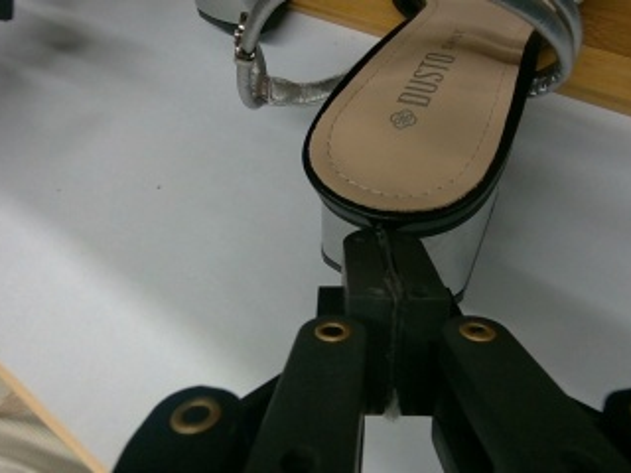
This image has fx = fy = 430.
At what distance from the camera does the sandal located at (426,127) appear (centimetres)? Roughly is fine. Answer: 12
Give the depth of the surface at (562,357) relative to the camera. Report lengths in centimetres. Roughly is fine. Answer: 15
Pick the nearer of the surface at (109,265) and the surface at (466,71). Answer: surface at (466,71)
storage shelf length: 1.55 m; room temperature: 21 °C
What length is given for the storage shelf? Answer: 1.55 m
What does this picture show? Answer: A black gripper is closed at the heel end of a silvery strapped sandal with a tan insole, on a pale surface.
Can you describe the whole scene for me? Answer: A silvery block-heeled sandal sits on a pale surface, with its back edge right at the tips of a black gripper that has brass-coloured rings at its joints. Part of another silvery shoe shows at the top edge, near a strip of wood. A light wooden edge and some beige material are visible in the lower left corner.
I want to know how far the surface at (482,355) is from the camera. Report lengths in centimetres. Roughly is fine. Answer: 6
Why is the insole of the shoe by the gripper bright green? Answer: It isn't green; the insole is tan.
